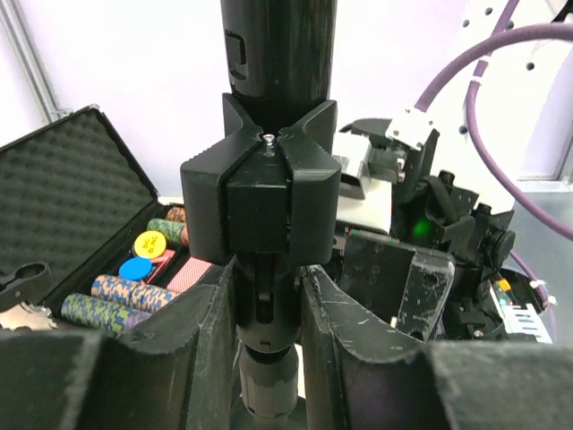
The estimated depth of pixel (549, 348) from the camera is 3.4 cm.
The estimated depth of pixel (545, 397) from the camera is 3.1 cm.
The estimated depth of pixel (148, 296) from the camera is 50.8 cm.
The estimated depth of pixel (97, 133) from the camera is 63.9 cm.
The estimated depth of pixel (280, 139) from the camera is 11.1 cm.
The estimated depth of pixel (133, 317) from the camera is 47.7 cm.
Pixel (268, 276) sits 11.9 cm from the camera.
